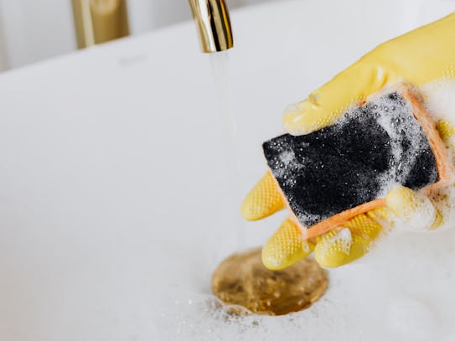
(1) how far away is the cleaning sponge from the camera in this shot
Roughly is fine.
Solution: ~62 cm
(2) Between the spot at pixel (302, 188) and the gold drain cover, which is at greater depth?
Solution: The gold drain cover
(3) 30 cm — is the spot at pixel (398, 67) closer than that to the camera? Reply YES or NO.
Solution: NO
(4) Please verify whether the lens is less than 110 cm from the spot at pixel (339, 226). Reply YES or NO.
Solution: YES
